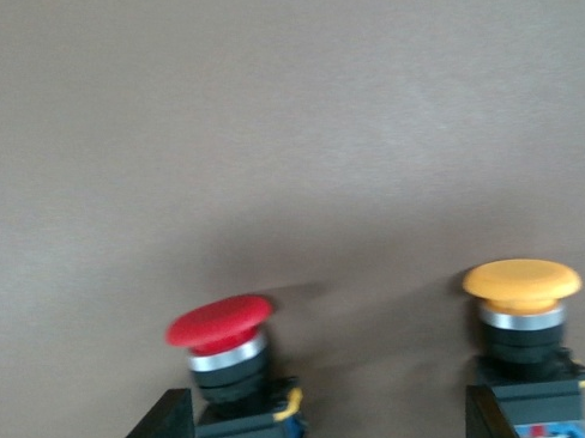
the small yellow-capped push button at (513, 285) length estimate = 3.9cm.
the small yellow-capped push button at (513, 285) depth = 16.1cm.
